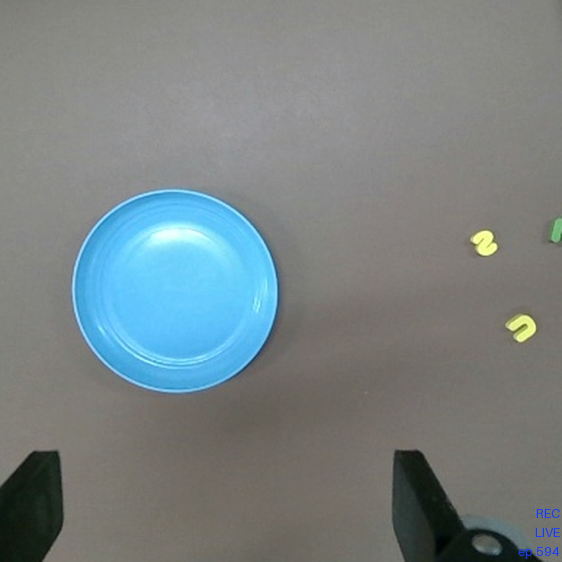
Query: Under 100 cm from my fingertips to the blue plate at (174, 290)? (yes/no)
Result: yes
